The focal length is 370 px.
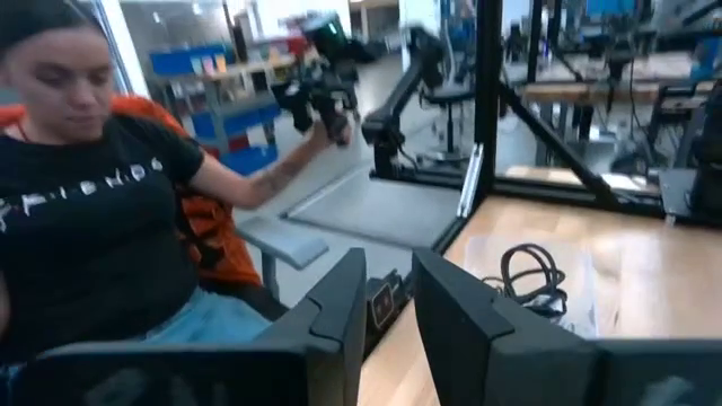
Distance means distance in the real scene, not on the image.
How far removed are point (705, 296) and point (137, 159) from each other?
92.3cm

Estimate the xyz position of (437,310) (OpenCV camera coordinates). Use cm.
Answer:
(1.9, 2.6, 8.8)

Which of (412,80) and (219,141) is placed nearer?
(412,80)

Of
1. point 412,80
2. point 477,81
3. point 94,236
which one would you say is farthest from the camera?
point 412,80

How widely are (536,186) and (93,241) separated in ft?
2.804

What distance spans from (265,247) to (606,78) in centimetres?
205.2

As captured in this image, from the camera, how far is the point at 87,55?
0.516 m

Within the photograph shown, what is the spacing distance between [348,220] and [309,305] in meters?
2.569

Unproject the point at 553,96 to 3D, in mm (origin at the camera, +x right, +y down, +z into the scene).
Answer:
(1073, -589, 1985)

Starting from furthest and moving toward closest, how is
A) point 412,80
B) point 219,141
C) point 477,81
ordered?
point 219,141 → point 412,80 → point 477,81

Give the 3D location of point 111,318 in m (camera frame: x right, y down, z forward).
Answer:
(-0.422, 0.196, 0.617)

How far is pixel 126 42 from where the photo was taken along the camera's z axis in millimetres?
3484

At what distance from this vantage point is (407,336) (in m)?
0.450

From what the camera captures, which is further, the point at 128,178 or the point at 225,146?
the point at 225,146

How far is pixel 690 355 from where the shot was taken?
0.110 feet

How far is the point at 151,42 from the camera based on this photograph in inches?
142.94

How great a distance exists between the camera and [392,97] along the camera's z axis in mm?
909

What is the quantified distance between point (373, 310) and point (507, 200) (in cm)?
47.2

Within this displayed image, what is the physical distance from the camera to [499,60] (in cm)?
70.0

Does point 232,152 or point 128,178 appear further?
point 232,152

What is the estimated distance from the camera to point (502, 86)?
2.359 ft

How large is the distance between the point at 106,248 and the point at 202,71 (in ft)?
11.119

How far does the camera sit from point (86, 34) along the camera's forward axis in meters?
0.514
